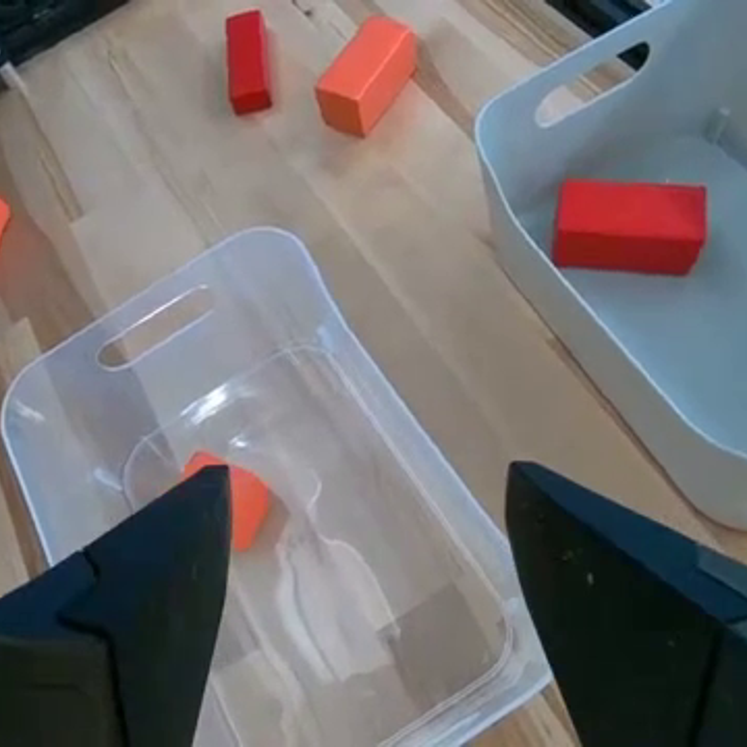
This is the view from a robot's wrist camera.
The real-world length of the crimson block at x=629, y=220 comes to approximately 6.1cm.
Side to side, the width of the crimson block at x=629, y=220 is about 4.0cm.
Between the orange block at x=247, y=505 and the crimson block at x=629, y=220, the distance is 20.6cm.
